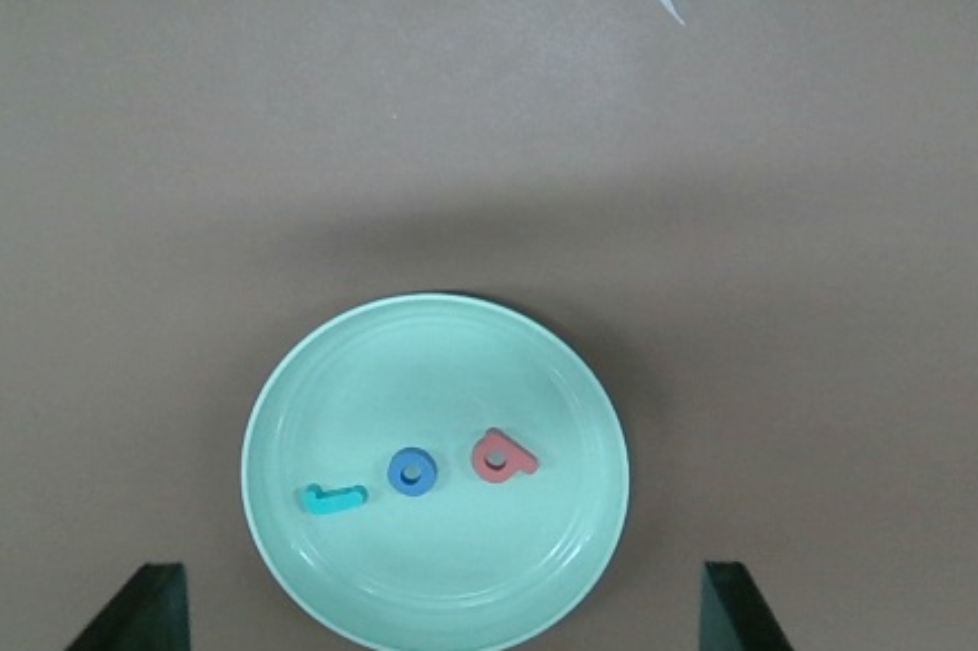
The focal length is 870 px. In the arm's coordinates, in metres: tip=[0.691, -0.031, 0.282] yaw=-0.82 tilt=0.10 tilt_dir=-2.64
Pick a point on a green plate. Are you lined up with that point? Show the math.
Green plate: pixel (462, 569)
Where the gripper would land: (495, 269)
Gap right in the picture ≈ -0.020 m
Gap up in the picture ≈ -0.166 m
Picture right, in the arm's axes = (cos(yaw), sin(yaw)) = (cos(-0.82), sin(-0.82)) = (0.682, -0.731)
Picture up, in the arm's axes = (-sin(yaw), cos(yaw)) = (0.731, 0.682)
Move = gap right × picture right + gap up × picture up = -0.020 × (0.682, -0.731) + (-0.166) × (0.731, 0.682) = (-0.135, -0.099) m
New position = tip + move = (0.691, -0.031) + (-0.135, -0.099) = (0.556, -0.130) m
Distance to move = √((-0.135)² + (-0.099)²) = 0.167 m
Lined up (within 0.02 m)? 0.167 ≥ 0.02, so no
